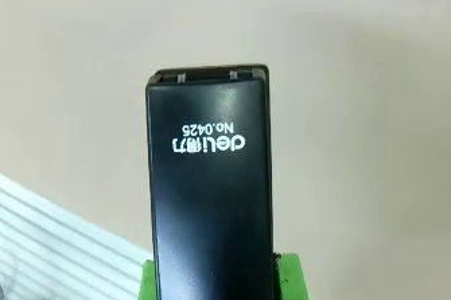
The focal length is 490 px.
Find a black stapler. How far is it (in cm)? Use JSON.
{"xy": [210, 226], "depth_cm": 11.1}
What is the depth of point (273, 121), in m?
0.311
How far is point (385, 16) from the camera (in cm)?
25.2
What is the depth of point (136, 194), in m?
0.387
